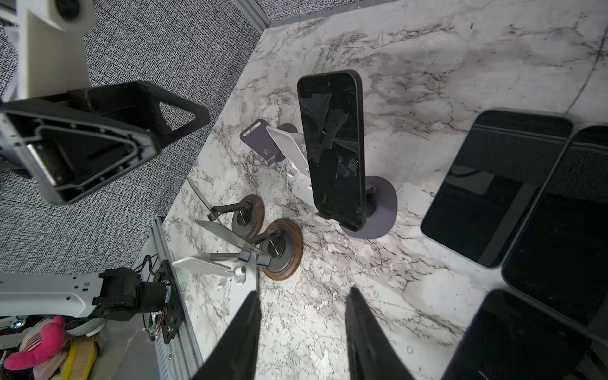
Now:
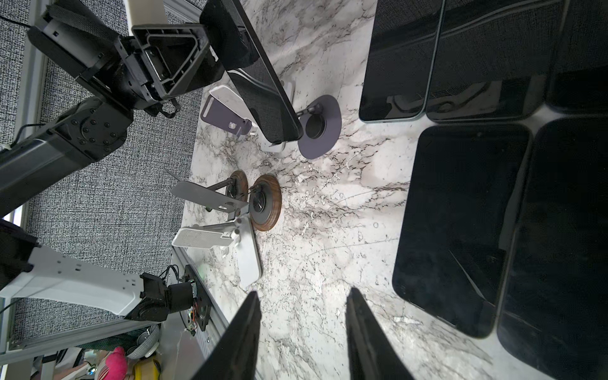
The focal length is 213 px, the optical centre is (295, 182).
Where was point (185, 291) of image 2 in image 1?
[158, 292]
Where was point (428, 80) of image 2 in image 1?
[514, 240]
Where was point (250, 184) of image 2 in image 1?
[267, 219]
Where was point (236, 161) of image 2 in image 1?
[256, 183]
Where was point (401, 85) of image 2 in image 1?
[480, 225]
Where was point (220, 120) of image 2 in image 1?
[257, 143]
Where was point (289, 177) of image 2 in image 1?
[318, 238]
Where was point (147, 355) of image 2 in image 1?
[89, 335]
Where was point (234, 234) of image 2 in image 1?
[239, 271]
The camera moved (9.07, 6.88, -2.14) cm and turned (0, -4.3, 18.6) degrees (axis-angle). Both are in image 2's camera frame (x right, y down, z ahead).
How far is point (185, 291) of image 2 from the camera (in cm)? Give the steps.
Same point in image 1: (158, 292)
Lens distortion: small, but non-square pixels can throw off triangulation
Depth ~ 53.9 cm
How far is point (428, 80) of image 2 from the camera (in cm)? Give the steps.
Same point in image 1: (514, 240)
Lens distortion: small, but non-square pixels can throw off triangulation
Depth ~ 19.4 cm
